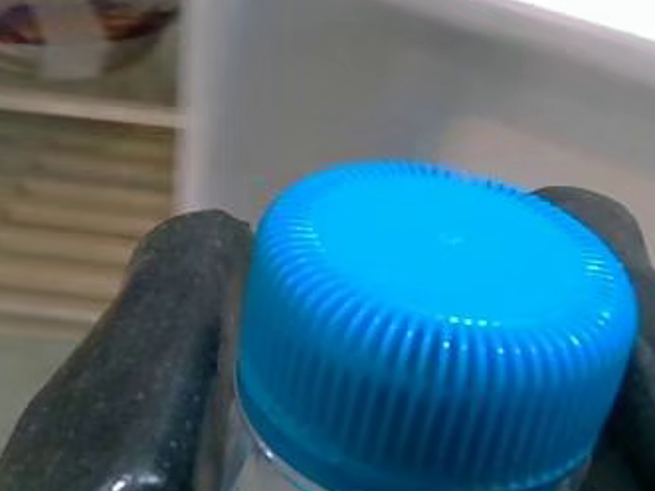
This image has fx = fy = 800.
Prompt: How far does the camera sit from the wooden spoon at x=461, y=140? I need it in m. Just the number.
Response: no wooden spoon in this image

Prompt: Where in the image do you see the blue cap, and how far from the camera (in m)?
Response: x=432, y=323, 0.060 metres

